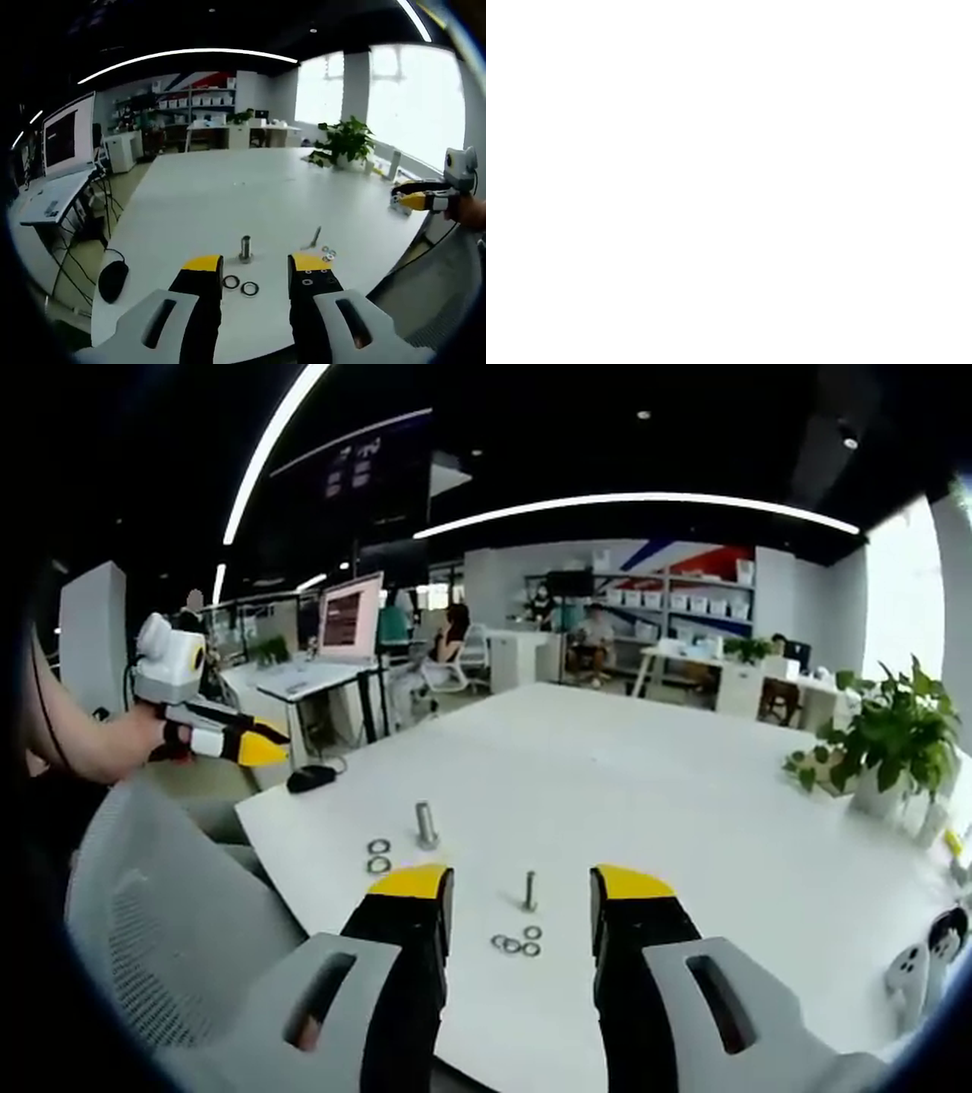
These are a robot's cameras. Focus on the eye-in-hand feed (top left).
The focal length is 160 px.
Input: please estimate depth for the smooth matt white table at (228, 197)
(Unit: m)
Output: Its depth is about 0.56 m.
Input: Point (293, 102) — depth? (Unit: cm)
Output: Maybe 406 cm.
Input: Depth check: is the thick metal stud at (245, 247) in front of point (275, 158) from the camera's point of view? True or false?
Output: True.
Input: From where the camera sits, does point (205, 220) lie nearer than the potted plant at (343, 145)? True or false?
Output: True.
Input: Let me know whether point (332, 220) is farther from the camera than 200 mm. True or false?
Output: True.
